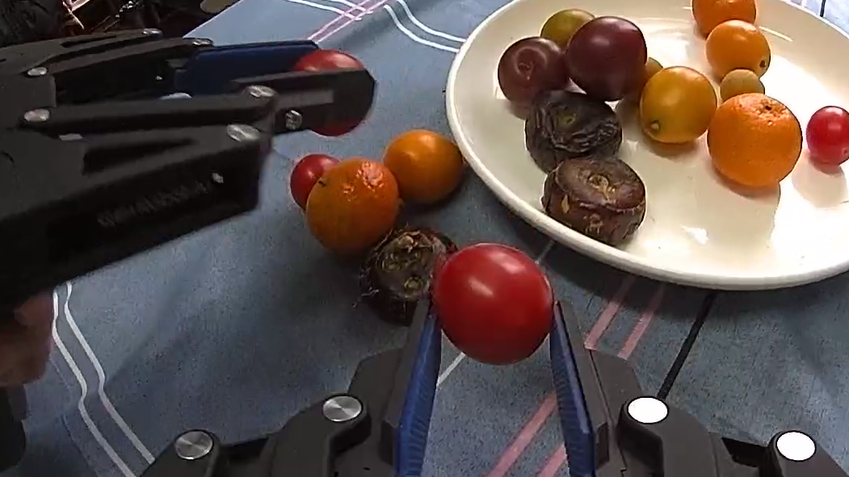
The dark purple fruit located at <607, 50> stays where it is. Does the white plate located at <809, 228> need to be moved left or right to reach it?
left

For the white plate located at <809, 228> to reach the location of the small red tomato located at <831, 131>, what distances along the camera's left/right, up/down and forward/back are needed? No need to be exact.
right by 24 millimetres; up by 46 millimetres; forward by 11 millimetres

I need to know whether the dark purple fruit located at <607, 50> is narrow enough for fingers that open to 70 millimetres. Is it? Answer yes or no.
yes

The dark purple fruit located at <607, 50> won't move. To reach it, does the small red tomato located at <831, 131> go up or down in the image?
up

